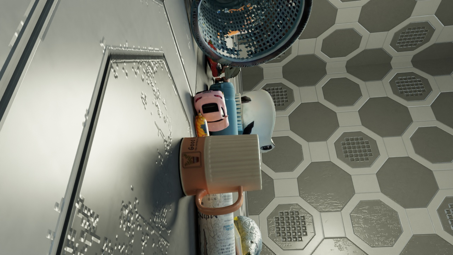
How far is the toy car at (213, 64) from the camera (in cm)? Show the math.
Edge pixels: (208, 41), (218, 76)
Physical size: about 8.6 cm
Size in pixels = sqrt((218 - 208)^2 + (76 - 41)^2) = 36 px
Focal length: about 320 px
Depth = focal length * physical size / size in pixels = 320 * 8.6 / 36 = 76.4 cm
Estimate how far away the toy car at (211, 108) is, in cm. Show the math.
Edge pixels: (207, 90), (215, 131)
Physical size: about 7.6 cm
Size in pixels = sqrt((215 - 207)^2 + (131 - 90)^2) = 42 px
Depth = focal length * physical size / size in pixels = 320 * 7.6 / 42 = 57.9 cm
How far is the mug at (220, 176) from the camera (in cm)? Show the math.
Edge pixels: (179, 173), (261, 174)
Physical size: about 11.3 cm
Size in pixels = sqrt((261 - 179)^2 + (174 - 173)^2) = 82 px
Depth = focal length * physical size / size in pixels = 320 * 11.3 / 82 = 44.1 cm
